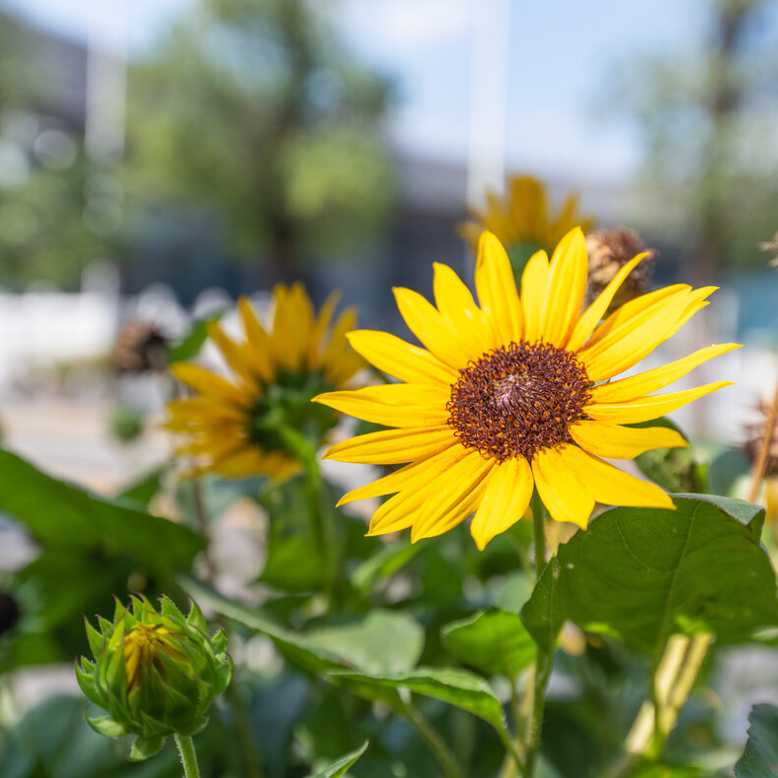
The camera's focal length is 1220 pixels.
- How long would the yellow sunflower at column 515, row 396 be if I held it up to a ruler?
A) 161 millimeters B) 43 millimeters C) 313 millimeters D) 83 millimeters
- D)
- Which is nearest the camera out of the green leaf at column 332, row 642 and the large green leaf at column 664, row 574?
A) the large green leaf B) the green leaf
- A)
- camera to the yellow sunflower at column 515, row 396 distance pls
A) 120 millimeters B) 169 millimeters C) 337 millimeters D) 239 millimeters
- D)
